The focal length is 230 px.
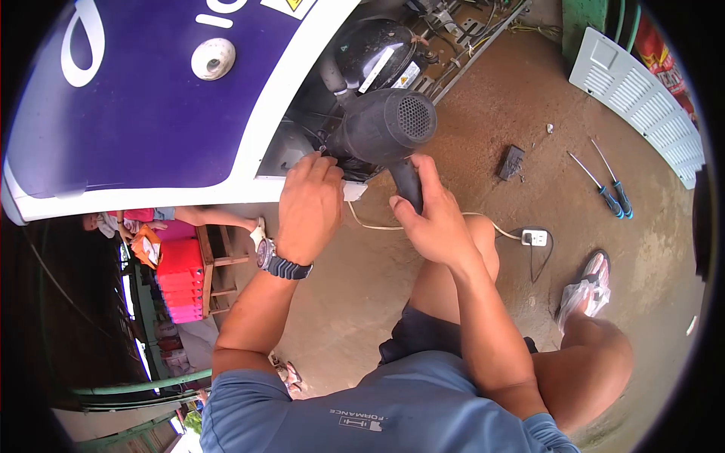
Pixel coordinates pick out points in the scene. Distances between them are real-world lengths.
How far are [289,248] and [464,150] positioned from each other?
57.8cm

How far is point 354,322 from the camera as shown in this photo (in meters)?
1.01

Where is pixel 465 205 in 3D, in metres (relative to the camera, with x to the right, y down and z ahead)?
(0.319, -0.052, 0.629)

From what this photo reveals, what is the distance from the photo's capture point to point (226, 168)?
0.24m

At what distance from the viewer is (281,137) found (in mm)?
382

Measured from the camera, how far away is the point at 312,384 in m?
1.39

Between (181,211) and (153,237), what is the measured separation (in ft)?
1.04

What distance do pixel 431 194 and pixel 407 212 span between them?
35mm

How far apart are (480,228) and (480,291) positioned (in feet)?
0.85

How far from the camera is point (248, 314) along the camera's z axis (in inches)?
11.16

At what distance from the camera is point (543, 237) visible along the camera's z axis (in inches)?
19.26

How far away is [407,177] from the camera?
0.890 ft

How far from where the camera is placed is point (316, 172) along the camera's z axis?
30.0cm

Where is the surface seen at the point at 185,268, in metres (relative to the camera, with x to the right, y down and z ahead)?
(-1.242, 0.329, 1.340)

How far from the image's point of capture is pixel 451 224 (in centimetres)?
24.6

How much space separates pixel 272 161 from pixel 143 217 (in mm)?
1297

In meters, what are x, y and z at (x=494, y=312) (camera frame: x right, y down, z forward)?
(0.172, 0.111, 0.238)
